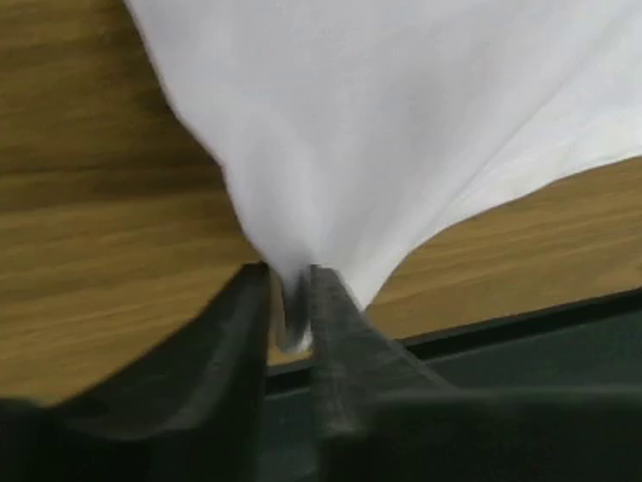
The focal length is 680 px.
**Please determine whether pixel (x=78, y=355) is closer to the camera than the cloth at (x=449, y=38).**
no

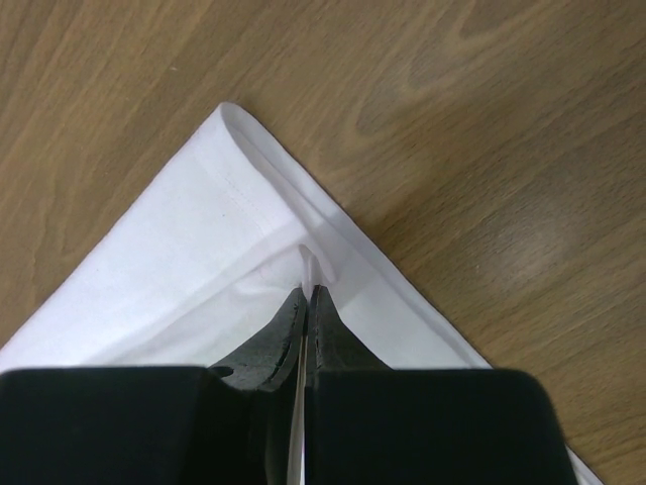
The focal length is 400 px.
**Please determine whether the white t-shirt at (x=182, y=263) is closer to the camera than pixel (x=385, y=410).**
no

